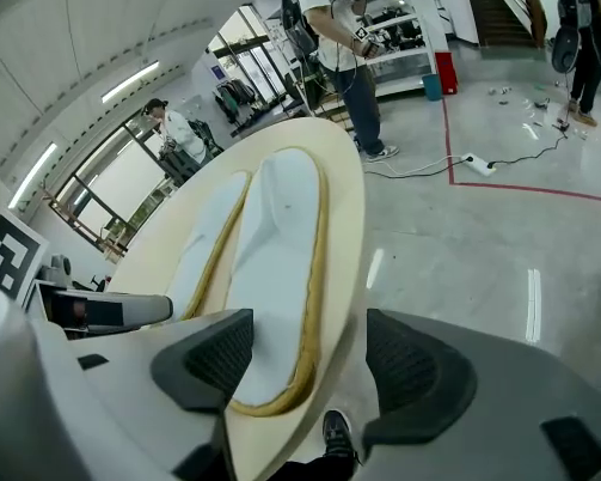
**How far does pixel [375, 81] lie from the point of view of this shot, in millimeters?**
2094 millimeters

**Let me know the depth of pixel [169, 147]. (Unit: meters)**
1.693 meters

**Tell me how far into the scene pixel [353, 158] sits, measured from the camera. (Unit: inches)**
6.9 inches

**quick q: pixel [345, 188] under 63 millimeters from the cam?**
Nope

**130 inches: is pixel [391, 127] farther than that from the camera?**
Nope

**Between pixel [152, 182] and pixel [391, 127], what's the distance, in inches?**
205.5 inches

